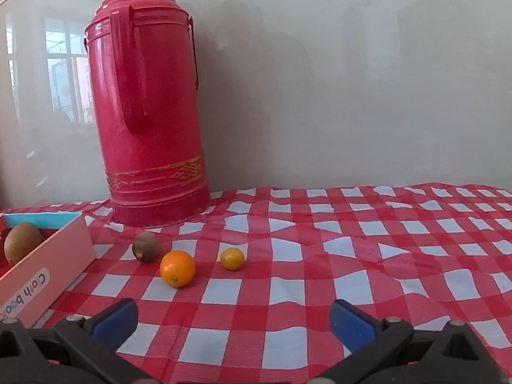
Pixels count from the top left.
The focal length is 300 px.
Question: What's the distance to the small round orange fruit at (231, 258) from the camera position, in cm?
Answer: 26.8 cm

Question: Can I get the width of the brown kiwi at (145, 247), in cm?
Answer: 3.0 cm

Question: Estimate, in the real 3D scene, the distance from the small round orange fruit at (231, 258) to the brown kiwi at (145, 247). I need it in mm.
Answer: 90 mm

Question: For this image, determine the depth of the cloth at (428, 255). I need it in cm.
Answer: 24.0 cm

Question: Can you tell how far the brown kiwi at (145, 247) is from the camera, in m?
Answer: 0.290 m

